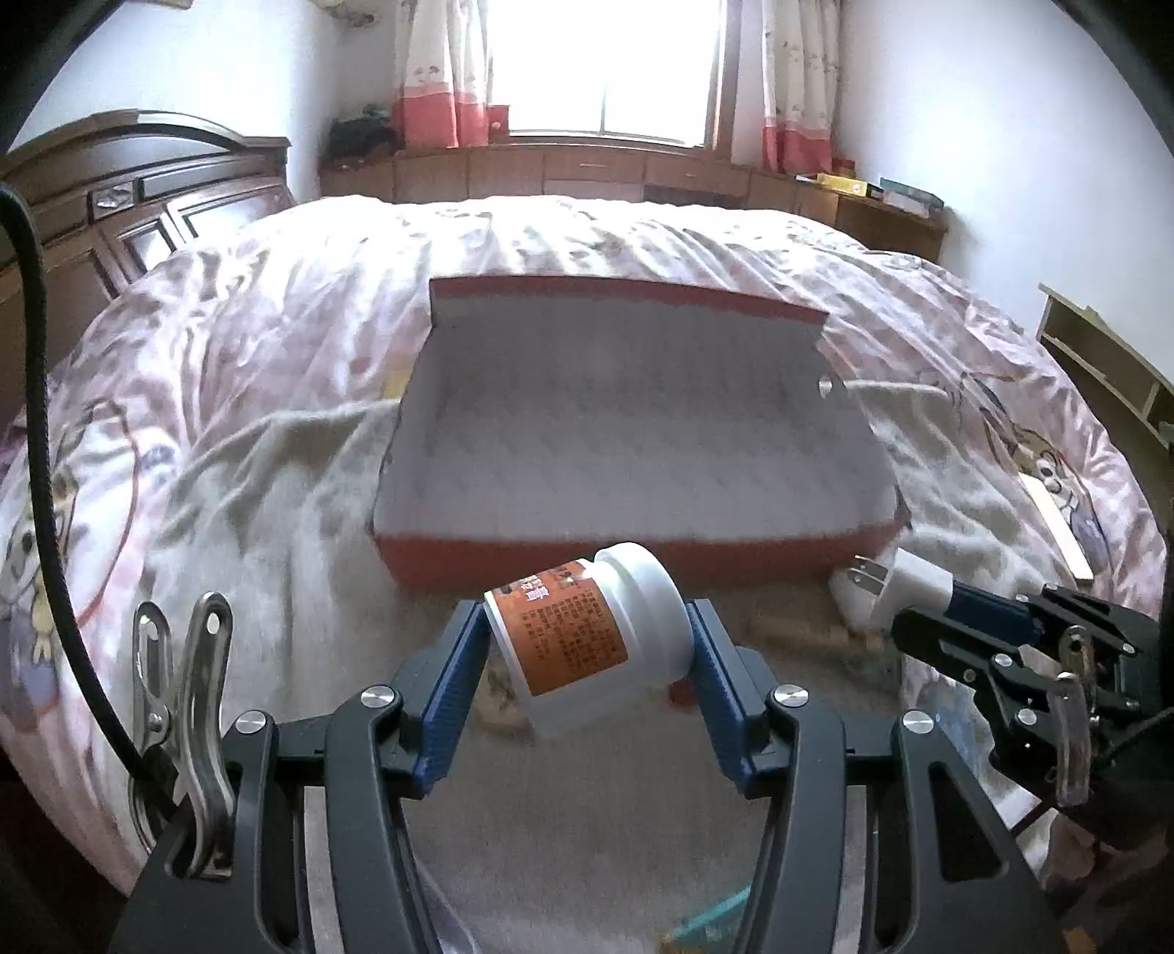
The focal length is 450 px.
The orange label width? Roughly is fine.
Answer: 22 mm
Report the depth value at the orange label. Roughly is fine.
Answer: 95 mm
